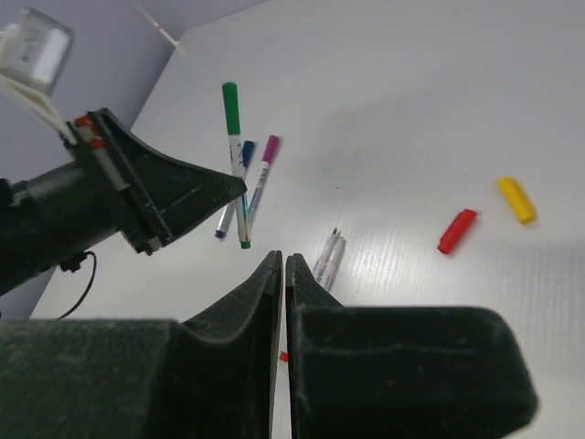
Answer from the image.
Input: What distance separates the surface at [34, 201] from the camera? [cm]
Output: 21.3 cm.
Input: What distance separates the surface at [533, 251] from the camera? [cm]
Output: 26.8 cm.
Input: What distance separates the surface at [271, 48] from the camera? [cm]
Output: 58.6 cm.
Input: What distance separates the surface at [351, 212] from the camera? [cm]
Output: 36.6 cm.
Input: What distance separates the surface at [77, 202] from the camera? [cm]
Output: 22.2 cm.
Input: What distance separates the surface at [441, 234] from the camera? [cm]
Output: 30.9 cm.
